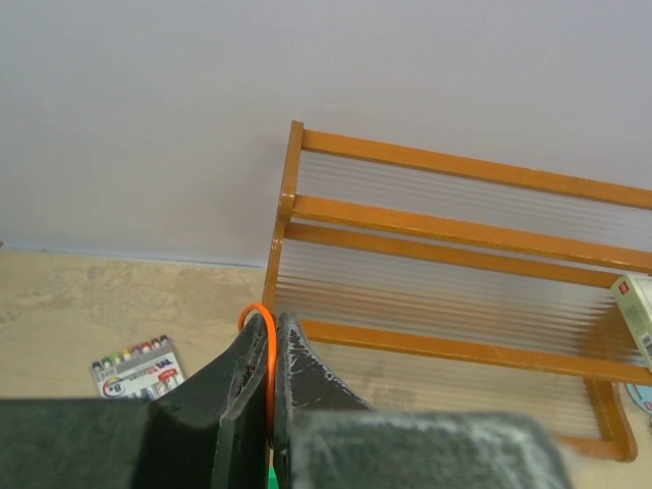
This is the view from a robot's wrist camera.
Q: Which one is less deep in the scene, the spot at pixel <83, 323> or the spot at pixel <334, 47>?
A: spot at pixel <334, 47>
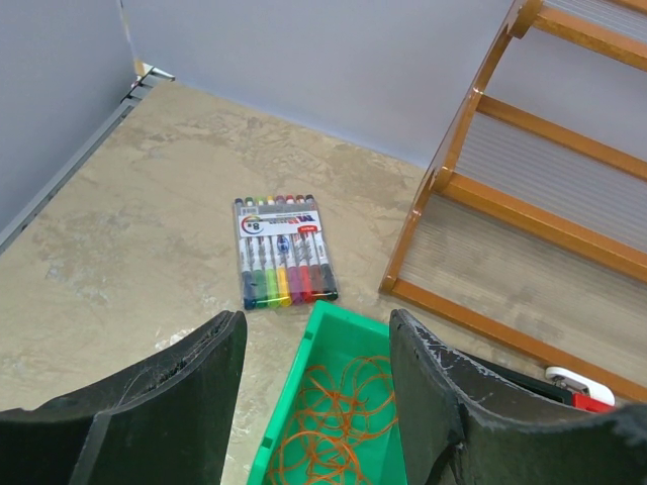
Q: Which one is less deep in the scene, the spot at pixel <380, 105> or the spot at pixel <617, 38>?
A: spot at pixel <617, 38>
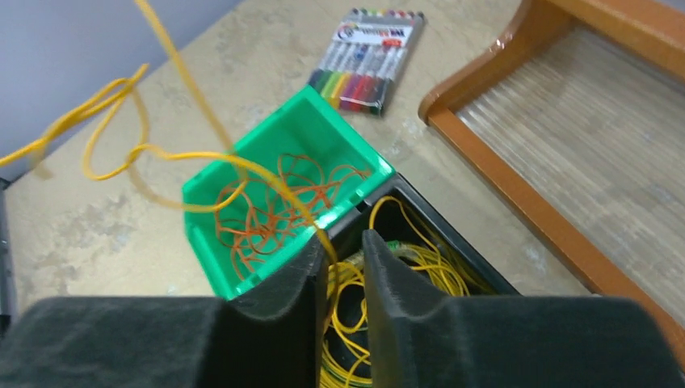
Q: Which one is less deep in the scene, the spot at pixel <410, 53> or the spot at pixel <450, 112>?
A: spot at pixel <450, 112>
